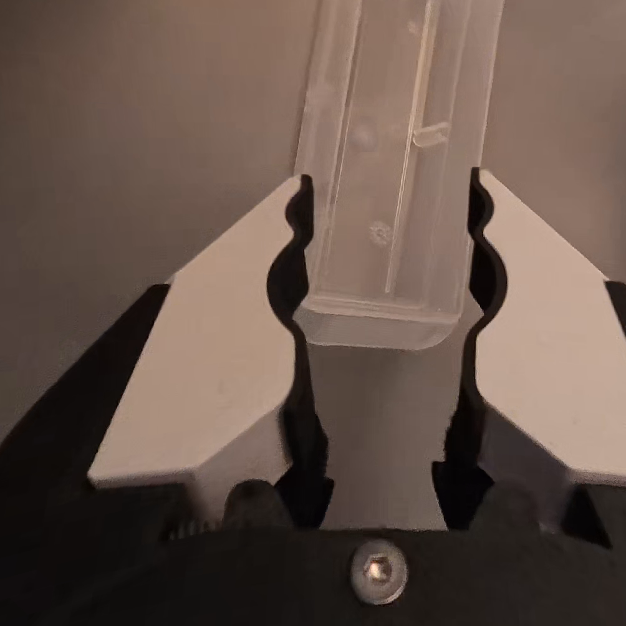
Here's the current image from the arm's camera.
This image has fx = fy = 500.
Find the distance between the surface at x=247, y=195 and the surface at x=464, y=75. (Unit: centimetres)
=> 9.0 centimetres
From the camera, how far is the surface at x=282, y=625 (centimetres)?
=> 5.4 centimetres
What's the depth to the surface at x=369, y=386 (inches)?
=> 8.0 inches
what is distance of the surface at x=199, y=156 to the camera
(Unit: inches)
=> 6.5 inches
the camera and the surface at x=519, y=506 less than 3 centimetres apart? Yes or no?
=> no
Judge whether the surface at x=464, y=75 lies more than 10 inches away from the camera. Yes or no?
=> no
